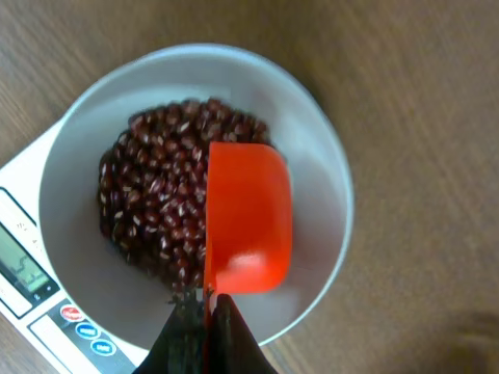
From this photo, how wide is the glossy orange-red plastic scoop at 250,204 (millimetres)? 28 mm.
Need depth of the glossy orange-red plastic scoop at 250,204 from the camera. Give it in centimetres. 11 cm.
